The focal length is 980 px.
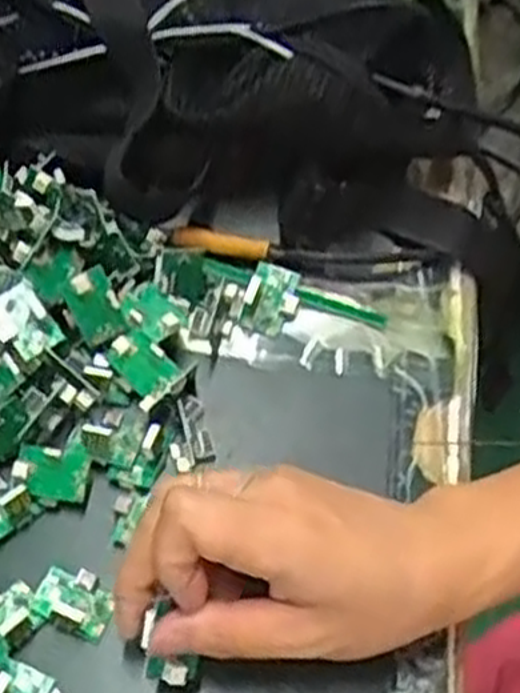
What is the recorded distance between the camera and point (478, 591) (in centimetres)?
34.3

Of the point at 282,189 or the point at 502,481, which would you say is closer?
the point at 502,481

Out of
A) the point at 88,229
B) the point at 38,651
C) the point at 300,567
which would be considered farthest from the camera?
the point at 88,229

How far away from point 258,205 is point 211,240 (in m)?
0.027

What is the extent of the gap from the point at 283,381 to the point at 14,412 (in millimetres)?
119

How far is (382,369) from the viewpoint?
43.5cm

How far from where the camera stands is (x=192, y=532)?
31.2 centimetres

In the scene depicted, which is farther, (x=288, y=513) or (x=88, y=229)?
(x=88, y=229)

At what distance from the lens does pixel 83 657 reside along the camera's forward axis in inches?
14.32

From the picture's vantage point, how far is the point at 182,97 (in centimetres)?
44.6

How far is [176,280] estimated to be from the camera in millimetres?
432

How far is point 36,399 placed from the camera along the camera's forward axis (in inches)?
15.62

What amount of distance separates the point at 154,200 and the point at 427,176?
0.130 m

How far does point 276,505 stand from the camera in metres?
0.321

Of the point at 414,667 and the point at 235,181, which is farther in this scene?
the point at 235,181

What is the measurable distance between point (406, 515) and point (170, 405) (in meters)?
0.113

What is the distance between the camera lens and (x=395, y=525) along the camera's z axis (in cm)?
34.8

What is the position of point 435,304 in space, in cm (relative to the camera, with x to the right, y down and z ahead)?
(7.8, -1.8, 44.8)

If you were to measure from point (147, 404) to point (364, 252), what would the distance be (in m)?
0.124

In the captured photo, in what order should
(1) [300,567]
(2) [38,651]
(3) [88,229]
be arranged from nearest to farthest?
(1) [300,567]
(2) [38,651]
(3) [88,229]

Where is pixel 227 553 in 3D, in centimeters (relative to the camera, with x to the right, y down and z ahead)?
(-1.1, 6.8, 31.5)

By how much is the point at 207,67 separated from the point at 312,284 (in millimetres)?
105

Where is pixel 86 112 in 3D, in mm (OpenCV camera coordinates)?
(-81, -108, 461)
